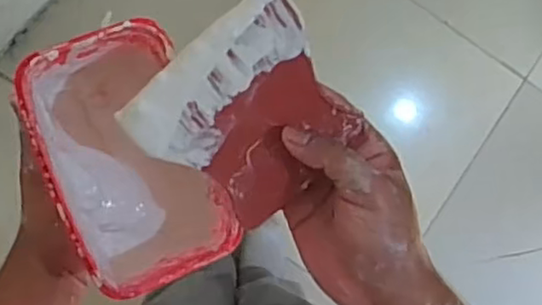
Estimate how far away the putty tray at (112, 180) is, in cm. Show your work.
Edge pixels: (76, 35), (170, 283)
Actual size: about 17.5 cm
Apparent size = sqrt((170 - 76)^2 + (283 - 35)^2) = 265 px
Focal length: about 650 px
Depth = focal length * actual size / apparent size = 650 * 17.5 / 265 = 42.9 cm
